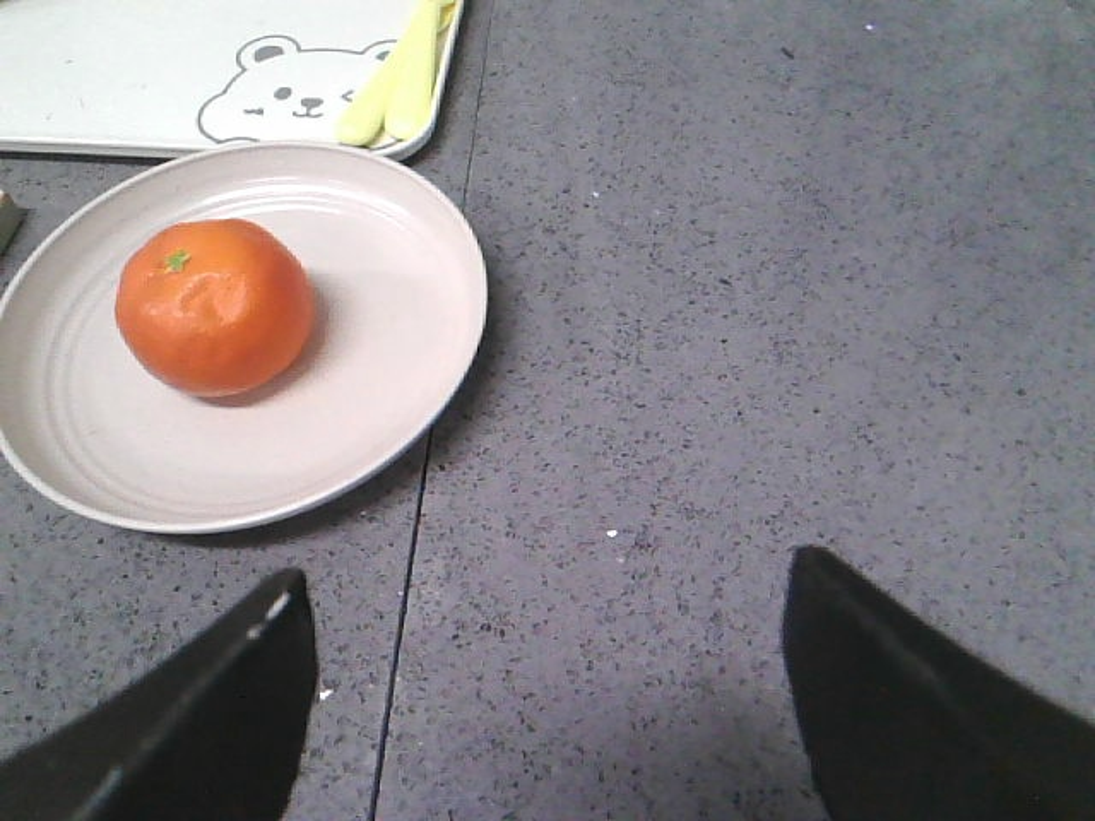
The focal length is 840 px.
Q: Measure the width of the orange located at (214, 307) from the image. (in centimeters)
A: 6.8 cm.
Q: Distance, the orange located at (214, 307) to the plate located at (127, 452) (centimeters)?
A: 7.3 cm.
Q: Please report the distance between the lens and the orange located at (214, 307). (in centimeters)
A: 30.2 cm.
